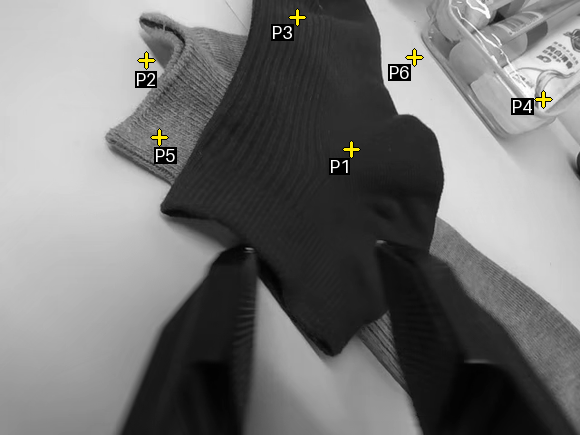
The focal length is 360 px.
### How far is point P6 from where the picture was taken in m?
0.263

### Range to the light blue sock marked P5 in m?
0.102

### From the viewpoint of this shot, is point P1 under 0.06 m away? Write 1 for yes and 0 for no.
0

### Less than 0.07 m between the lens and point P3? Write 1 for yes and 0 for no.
0

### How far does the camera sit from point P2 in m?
0.116

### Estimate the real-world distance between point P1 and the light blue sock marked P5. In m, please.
0.067

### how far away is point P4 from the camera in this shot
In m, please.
0.262

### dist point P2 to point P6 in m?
0.216

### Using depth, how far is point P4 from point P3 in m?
0.224

